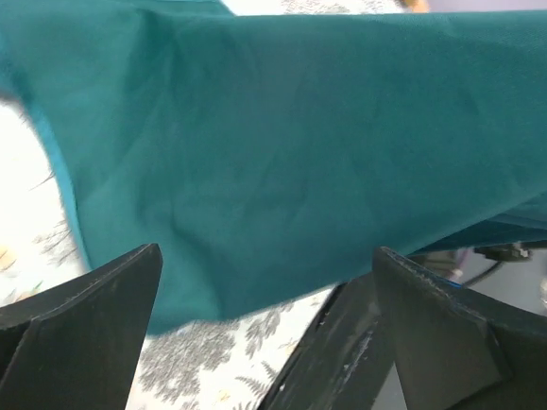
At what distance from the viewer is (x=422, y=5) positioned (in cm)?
51.6

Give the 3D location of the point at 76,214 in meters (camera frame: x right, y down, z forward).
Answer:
(-0.129, 0.007, 0.240)

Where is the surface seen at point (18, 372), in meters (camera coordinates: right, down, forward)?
(-0.046, 0.030, 0.065)

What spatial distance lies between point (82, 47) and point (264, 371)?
288 millimetres

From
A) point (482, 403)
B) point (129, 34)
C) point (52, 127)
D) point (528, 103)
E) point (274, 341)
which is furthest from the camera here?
point (274, 341)

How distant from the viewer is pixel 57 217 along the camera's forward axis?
237mm

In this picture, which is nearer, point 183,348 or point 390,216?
point 390,216

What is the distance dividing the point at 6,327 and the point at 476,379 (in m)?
0.093

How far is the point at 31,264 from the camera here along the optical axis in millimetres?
227

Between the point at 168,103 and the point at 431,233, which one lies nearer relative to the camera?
the point at 431,233

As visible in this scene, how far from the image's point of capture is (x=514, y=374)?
6.4cm

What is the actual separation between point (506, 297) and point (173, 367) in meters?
0.545

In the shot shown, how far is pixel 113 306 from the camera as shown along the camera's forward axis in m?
0.106

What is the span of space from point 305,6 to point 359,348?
0.360 m

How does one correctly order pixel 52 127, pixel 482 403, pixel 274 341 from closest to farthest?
1. pixel 482 403
2. pixel 52 127
3. pixel 274 341

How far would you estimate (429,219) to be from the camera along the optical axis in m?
0.175

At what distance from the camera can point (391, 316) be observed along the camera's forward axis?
0.415 feet

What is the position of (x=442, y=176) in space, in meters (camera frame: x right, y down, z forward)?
(0.078, -0.013, 0.172)

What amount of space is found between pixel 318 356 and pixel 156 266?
260 mm

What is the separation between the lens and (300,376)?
342mm

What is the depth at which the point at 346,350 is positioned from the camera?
0.378 m

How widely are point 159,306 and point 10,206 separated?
11.1 centimetres

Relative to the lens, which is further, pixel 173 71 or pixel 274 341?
pixel 274 341
